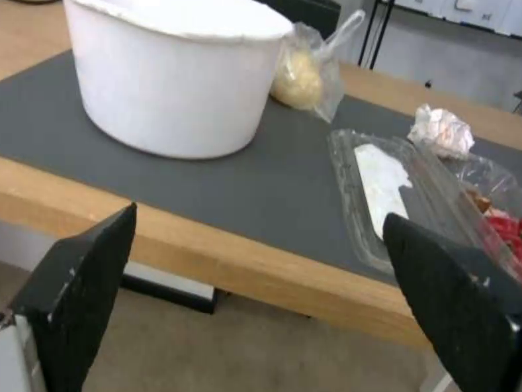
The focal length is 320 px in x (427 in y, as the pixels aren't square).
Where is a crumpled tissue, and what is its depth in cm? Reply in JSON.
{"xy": [441, 132], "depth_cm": 42.8}
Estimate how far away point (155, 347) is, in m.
1.071
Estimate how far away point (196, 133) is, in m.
0.280
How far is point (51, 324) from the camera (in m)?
0.075
